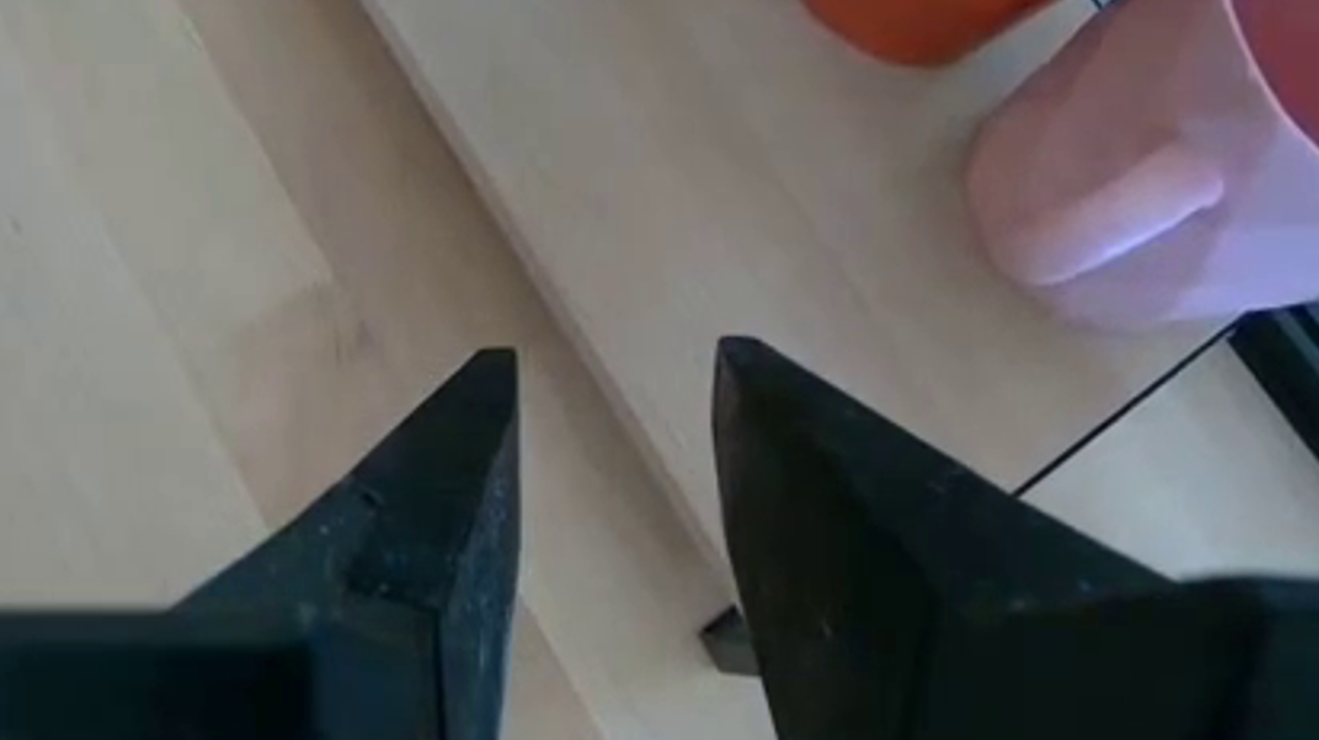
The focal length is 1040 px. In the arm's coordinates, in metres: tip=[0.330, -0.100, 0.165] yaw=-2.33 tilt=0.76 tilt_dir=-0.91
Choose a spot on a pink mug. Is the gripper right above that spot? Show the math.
Pink mug: at (1262, 148)
Going straight down, the gripper lands at: (459, 560)
Offset right in the picture ≈ 0.137 m
Offset up in the picture ≈ 0.063 m
Picture right, in the arm's axes = (cos(yaw), sin(yaw)) = (cos(-2.33), sin(-2.33)) = (-0.688, -0.725)
Picture up, in the arm's axes = (-sin(yaw), cos(yaw)) = (0.725, -0.688)
Move = offset right × picture right + offset up × picture up = 0.137 × (-0.688, -0.725) + 0.063 × (0.725, -0.688) = (-0.049, -0.143) m
New position = tip + move = (0.330, -0.100) + (-0.049, -0.143) = (0.281, -0.243) m
Length of the move = √((-0.049)² + (-0.143)²) = 0.151 m
Lined up (within 0.02 m)? 0.151 ≥ 0.02, so no
